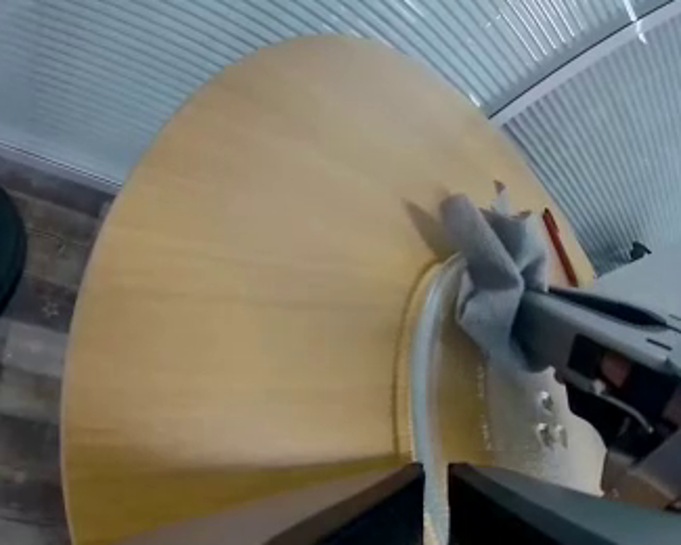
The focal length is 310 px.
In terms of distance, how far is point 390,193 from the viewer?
7.08 inches

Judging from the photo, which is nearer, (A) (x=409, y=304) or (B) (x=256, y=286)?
(B) (x=256, y=286)

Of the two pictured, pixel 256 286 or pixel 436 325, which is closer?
pixel 256 286

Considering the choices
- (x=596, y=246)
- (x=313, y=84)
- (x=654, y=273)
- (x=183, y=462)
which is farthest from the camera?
(x=596, y=246)

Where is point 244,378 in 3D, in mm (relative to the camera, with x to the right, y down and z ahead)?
(-28, 29, 88)

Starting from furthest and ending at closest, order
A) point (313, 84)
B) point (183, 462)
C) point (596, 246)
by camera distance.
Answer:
point (596, 246), point (313, 84), point (183, 462)

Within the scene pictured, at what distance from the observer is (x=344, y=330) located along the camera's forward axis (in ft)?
0.382

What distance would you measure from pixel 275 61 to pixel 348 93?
5.6cm

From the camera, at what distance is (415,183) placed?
0.207 metres

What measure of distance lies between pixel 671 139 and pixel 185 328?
107.7 centimetres

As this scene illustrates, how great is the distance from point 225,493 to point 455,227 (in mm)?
156

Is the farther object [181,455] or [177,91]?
[177,91]

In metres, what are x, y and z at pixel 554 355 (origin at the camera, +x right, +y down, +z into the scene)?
(0.109, 0.042, 0.135)

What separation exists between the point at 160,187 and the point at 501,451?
0.178 metres

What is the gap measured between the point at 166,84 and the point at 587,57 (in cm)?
82.5

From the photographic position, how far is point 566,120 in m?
0.585

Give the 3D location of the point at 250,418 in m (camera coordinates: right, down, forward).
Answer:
(-0.026, 0.039, 0.084)

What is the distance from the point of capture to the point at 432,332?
13.7cm

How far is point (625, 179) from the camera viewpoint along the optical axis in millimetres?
670

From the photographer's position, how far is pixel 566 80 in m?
0.513

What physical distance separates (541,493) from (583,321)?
0.307ft

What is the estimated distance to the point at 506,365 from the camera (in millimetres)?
157

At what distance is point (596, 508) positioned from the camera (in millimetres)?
47
